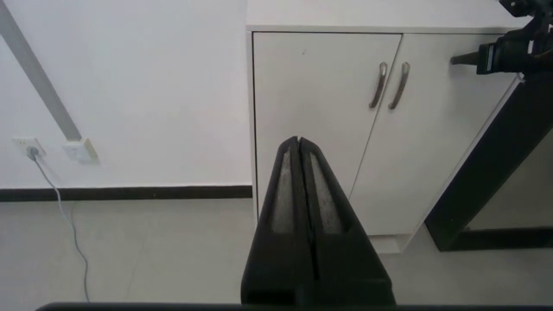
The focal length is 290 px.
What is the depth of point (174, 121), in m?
1.002
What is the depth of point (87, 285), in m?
1.019
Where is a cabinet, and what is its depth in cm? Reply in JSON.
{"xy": [328, 103], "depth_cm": 60.3}
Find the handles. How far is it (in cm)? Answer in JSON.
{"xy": [401, 87], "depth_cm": 58.6}
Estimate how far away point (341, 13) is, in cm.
52.7
